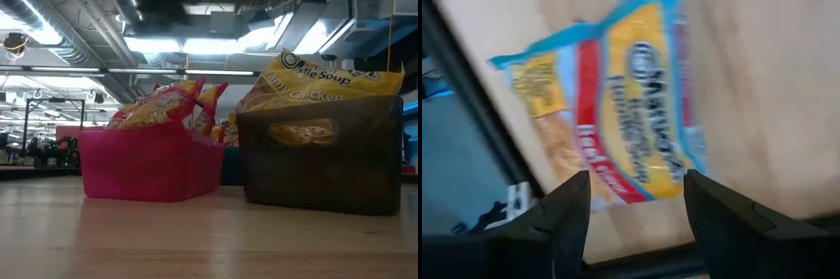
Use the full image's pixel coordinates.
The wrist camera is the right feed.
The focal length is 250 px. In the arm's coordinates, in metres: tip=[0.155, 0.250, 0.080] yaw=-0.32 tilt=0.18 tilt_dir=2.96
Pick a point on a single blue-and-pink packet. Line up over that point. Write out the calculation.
Single blue-and-pink packet: at (632, 127)
Spot straight below the gripper: (650, 138)
Gap right in the picture ~ -0.011 m
Gap up in the picture ~ 0.008 m
Picture right, in the arm's axes = (cos(yaw), sin(yaw)) = (cos(-0.32), sin(-0.32)) = (0.949, -0.315)
Picture up, in the arm's axes = (-sin(yaw), cos(yaw)) = (0.315, 0.949)
Move = gap right * picture right + gap up * picture up = -0.011 * (0.949, -0.315) + 0.008 * (0.315, 0.949) = (-0.008, 0.011) m
Goal = tip + move = (0.155, 0.250) + (-0.008, 0.011) = (0.147, 0.261) m
Distance to move = sqrt((-0.008)**2 + 0.011**2) = 0.014 m
Lined up before the move (within 0.02 m)? 0.014 < 0.02, so yes
